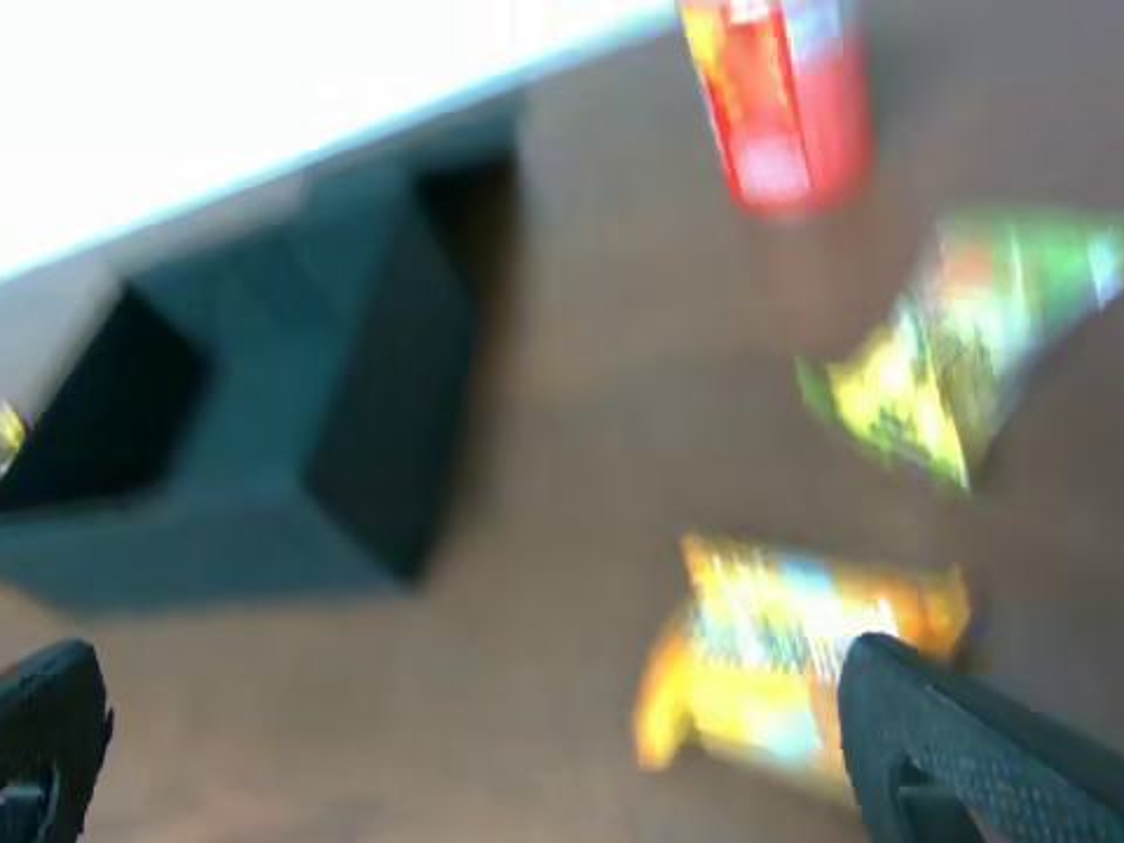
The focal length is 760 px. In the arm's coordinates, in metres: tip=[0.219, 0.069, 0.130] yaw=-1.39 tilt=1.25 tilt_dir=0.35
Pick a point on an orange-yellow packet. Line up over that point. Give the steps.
Orange-yellow packet: pixel (797, 645)
Spot straight below the gripper: below the image
Gap right in the image ≈ 0.037 m
Gap up in the image ≈ 0.056 m
Image right, in the arm's axes = (cos(yaw), sin(yaw)) = (cos(-1.39), sin(-1.39)) = (0.180, -0.984)
Image up, in the arm's axes = (-sin(yaw), cos(yaw)) = (0.984, 0.180)
Move = gap right * image right + gap up * image up = 0.037 * (0.180, -0.984) + 0.056 * (0.984, 0.180) = (0.062, -0.026) m
New position = tip + move = (0.219, 0.069) + (0.062, -0.026) = (0.281, 0.043) m
Length of the move = sqrt(0.062^2 + (-0.026)^2) = 0.067 m
Lined up already (within 0.02 m)? 0.067 >= 0.02, so no
